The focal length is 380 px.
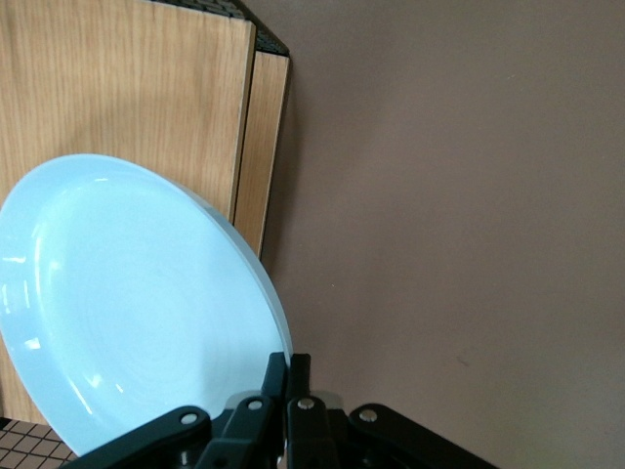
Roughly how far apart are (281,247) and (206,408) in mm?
223

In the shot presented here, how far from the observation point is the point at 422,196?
0.364 m

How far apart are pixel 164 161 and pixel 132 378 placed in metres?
0.112

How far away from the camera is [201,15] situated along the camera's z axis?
172mm

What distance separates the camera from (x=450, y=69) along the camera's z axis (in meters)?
0.323

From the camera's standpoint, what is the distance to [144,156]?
19.7cm

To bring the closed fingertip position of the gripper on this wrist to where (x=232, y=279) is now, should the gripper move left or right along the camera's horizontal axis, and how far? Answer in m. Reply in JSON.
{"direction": "left", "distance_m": 0.023}

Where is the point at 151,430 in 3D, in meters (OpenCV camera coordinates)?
(-0.045, 0.054, 0.104)

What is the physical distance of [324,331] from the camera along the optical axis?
42.3 centimetres

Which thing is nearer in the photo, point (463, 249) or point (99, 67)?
point (99, 67)

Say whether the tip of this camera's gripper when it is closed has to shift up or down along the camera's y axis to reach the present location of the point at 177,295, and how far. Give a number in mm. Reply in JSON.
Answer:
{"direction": "up", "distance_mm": 33}

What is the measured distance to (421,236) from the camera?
37.8 cm

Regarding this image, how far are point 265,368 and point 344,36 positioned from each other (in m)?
0.279

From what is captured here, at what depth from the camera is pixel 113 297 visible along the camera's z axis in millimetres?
178

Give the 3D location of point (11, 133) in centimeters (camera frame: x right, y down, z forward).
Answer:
(-15.9, -5.4, 19.6)

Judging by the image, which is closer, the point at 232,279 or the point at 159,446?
the point at 159,446

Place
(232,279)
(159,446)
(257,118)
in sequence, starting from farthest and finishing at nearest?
(257,118)
(232,279)
(159,446)

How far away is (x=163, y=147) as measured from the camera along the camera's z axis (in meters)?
0.194

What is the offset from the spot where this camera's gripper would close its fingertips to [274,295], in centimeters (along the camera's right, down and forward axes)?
(-0.5, -3.6, -1.4)

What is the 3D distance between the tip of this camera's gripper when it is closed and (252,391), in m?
0.020

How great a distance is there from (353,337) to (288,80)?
0.901ft

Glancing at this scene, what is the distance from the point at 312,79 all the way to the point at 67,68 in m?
0.199

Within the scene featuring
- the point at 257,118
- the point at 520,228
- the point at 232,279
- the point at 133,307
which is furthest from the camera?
the point at 520,228

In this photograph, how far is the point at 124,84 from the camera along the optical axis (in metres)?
0.184

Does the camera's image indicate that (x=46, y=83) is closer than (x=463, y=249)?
Yes

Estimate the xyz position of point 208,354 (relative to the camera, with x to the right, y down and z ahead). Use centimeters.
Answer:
(-4.9, 5.4, 17.2)

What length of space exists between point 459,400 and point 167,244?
0.413 metres
